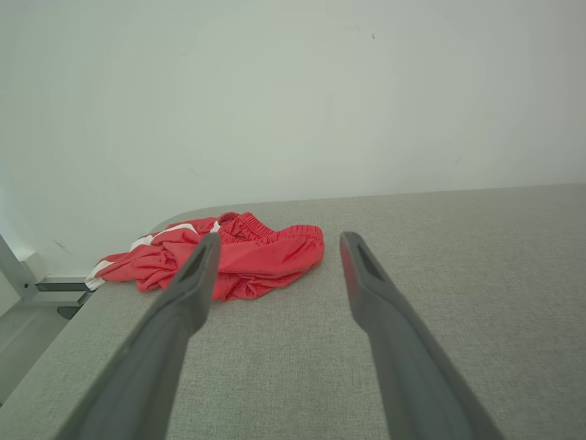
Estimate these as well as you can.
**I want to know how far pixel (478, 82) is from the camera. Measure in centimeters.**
58 cm

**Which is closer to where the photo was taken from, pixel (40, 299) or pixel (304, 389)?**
pixel (304, 389)

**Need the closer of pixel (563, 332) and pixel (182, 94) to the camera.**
pixel (563, 332)

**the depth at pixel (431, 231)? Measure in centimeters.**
39 cm

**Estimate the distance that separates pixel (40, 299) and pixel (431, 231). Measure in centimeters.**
103 cm

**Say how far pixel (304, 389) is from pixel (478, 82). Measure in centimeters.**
63 cm

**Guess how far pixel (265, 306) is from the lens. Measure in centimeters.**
31 cm

